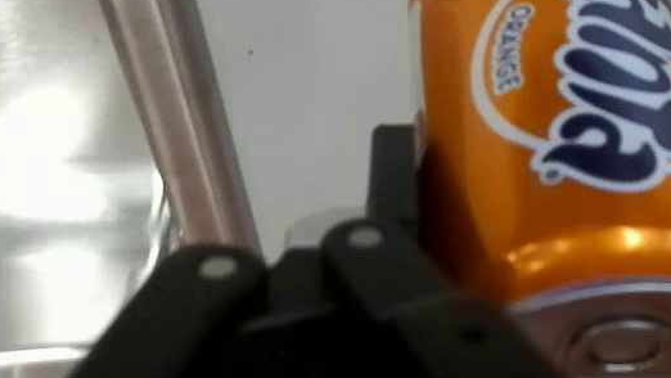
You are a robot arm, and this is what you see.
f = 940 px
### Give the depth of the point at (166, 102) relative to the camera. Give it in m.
0.386 m

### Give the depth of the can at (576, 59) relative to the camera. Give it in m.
0.149 m

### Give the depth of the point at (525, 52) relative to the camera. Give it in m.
0.153 m

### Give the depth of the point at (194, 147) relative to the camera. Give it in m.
0.404 m

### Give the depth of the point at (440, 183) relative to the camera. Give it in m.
0.152 m

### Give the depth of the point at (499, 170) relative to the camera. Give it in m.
0.142 m

